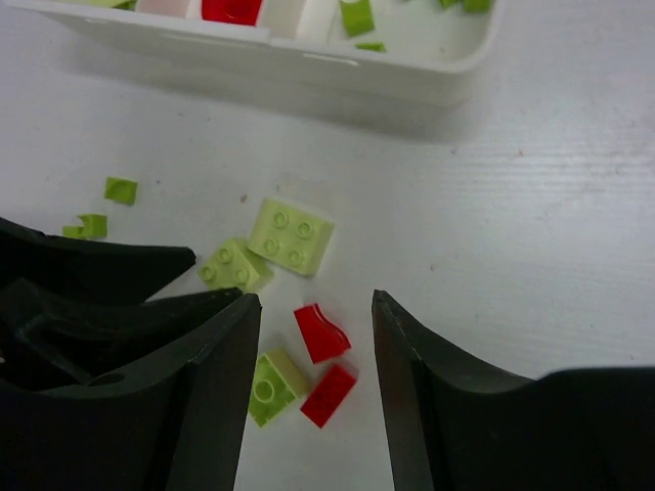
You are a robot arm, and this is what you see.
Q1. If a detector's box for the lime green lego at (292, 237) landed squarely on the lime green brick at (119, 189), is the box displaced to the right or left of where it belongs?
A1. left

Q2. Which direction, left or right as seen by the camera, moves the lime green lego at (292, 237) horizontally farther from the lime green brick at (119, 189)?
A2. right

